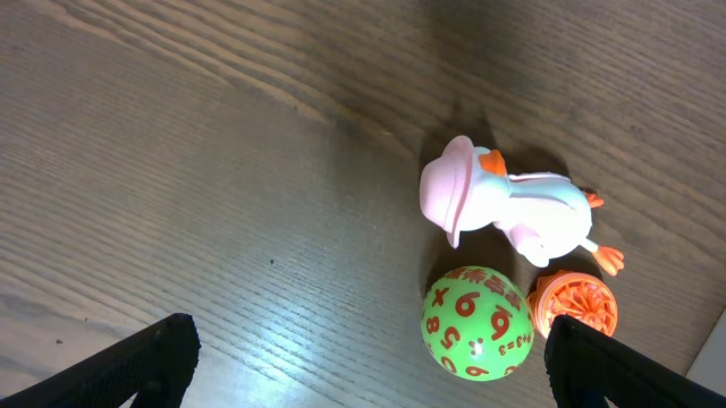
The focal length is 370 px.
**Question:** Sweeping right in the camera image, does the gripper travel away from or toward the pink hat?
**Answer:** toward

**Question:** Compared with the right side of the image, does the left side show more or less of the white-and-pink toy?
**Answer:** less

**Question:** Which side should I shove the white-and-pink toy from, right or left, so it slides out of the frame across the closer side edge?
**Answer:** left

